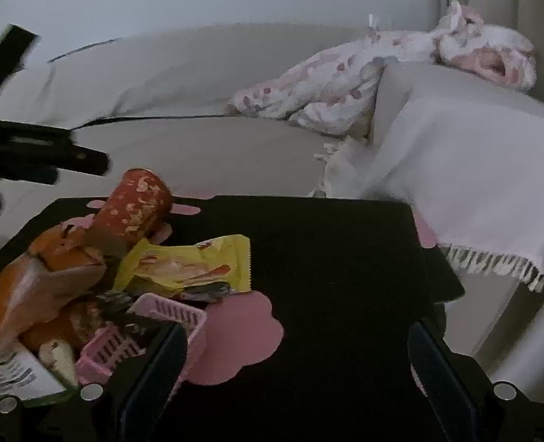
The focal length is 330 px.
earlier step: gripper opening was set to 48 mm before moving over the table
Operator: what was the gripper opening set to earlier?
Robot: 48 mm
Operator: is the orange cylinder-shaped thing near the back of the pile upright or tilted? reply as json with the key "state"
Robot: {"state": "tilted"}
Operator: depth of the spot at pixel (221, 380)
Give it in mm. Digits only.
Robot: 189
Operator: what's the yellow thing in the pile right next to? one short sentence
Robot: the yellow thing is next to the orange cylinder-shaped item.
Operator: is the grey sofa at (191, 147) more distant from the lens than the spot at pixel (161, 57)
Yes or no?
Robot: no
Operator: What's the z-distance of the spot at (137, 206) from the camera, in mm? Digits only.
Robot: 304
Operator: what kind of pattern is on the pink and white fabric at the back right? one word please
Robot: floral
